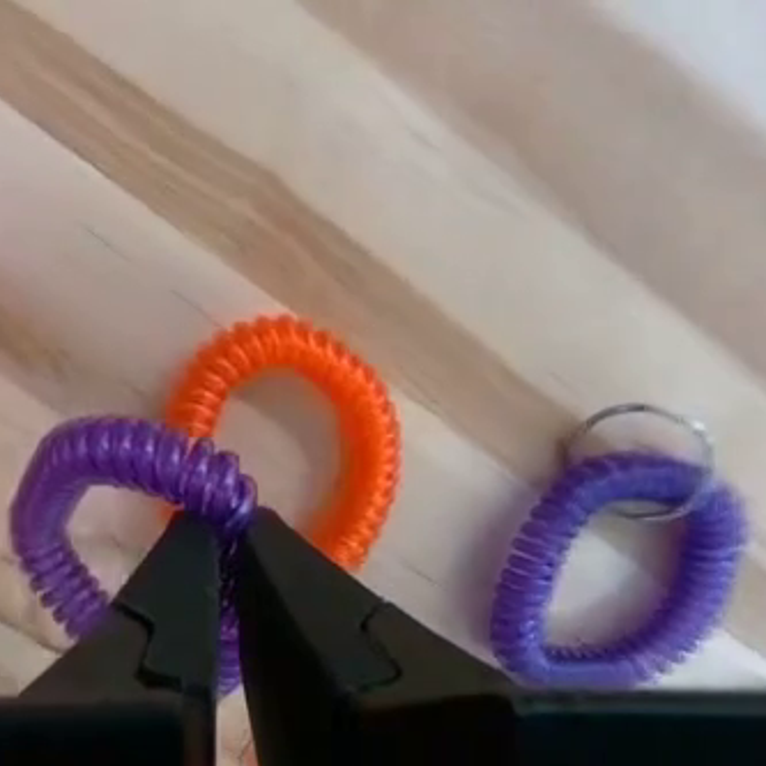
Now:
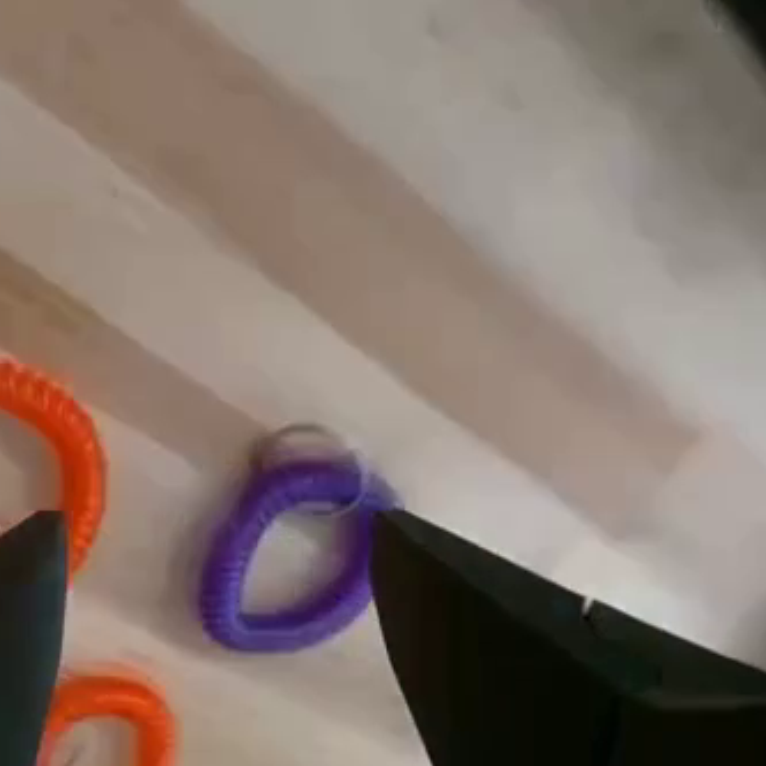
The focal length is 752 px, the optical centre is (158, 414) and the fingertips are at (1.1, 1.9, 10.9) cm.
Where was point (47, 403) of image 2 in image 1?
[333, 367]
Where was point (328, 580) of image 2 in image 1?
[642, 611]
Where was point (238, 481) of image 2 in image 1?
[541, 474]
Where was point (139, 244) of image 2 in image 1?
[444, 194]
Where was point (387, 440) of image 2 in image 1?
[726, 430]
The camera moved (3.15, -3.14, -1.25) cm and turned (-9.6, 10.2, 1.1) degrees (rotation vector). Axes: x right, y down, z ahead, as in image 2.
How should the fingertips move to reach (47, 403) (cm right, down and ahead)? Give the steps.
In image 1: (333, 367)
Lens distortion: small
With the camera's turn undone = (333, 367) rotated by (9.6, -10.2, -1.1) degrees = (196, 238)
Shift in y = 238 − 403 = -165 px
Pixels from centre = 238 − 414 = -176 px
Depth = (focal length × move down − pixels from centre × move ahead) ÷ shift = (752 × (-3.14) − (-176) × (-1.25)) ÷ (-165) = (-2361.28 − 220) ÷ (-165) = -2581.28 ÷ (-165) = 15.6 cm
Right of the camera = (x − centre x) × depth ÷ focal length = (47 − 158) × 15.6 ÷ 752 = -2.3 cm
Down from the camera = (y − centre y) × depth ÷ focal length = (403 − 414) × 15.6 ÷ 752 = -0.2 cm
From the fingertips = (right, down, depth) − fingertips = (-2.3, -0.2, 15.6) − (1.1, 1.9, 10.9) = (-3.4, -2.1, 4.7) cm
Between the fingers? no
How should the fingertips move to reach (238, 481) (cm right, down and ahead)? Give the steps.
In image 1: (541, 474)
Lens distortion: small
With the camera's turn undone = (541, 474) rotated by (9.6, -10.2, -1.1) degrees = (385, 342)
Shift in x = 385 − 238 = 147 px
Pixels from centre = 385 − 158 = 227 px
Depth = (focal length × move right − pixels from centre × move ahead) ÷ shift = (752 × 3.15 − 227 × (-1.25)) ÷ 147 = (2368.8 − (-283.75)) ÷ 147 = 2652.55 ÷ 147 = 18.0 cm
Right of the camera = (x − centre x) × depth ÷ focal length = (238 − 158) × 18.0 ÷ 752 = 1.9 cm
Down from the camera = (y − centre y) × depth ÷ focal length = (481 − 414) × 18.0 ÷ 752 = 1.6 cm
From the fingertips = (right, down, depth) − fingertips = (1.9, 1.6, 18.0) − (1.1, 1.9, 10.9) = (0.8, -0.3, 7.1) cm
Between the fingers? no
